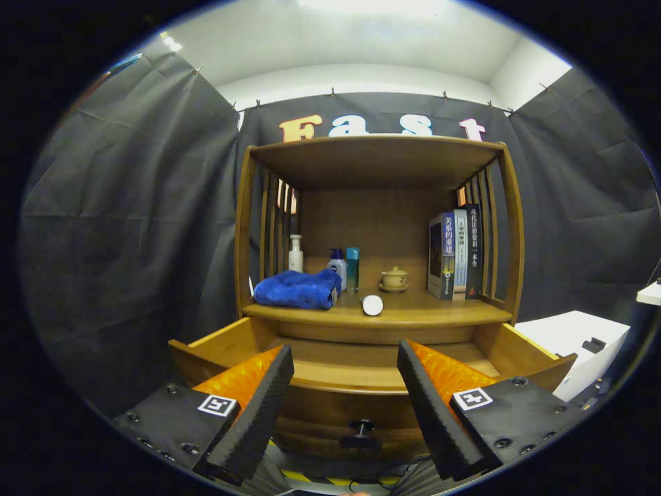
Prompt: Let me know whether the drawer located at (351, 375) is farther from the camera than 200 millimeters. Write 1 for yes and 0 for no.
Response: 1

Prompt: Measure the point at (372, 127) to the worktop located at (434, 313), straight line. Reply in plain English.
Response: The distance from the point at (372, 127) to the worktop located at (434, 313) is 1220 millimeters.

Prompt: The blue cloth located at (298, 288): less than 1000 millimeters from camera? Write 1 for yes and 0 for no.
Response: 1

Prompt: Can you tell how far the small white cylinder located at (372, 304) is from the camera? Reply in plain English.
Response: Seen from the camera, the small white cylinder located at (372, 304) lies at a depth of 410 millimeters.

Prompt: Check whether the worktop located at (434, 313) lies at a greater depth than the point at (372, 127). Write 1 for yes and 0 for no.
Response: 0

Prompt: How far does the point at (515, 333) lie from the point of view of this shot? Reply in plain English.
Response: The estimated depth of the point at (515, 333) from the camera is 262 millimeters.

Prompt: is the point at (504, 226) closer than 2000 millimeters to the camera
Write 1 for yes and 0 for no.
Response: 1

